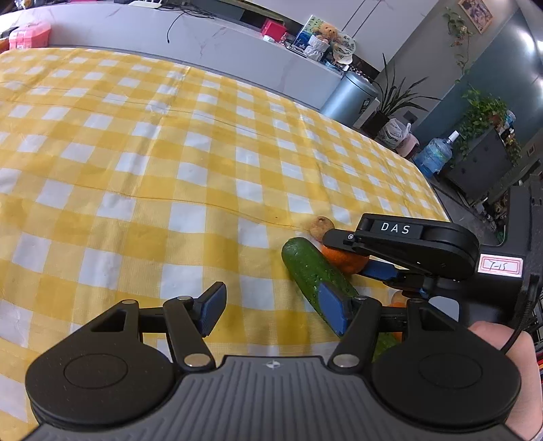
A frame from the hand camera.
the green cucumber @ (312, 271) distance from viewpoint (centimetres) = 20.4
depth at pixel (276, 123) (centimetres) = 37.8
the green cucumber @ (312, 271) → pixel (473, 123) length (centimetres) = 283.9
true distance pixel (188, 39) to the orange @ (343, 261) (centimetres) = 155.9
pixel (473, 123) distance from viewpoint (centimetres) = 184.2
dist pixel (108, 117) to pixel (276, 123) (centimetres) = 24.9
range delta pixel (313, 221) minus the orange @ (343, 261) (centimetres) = 5.9
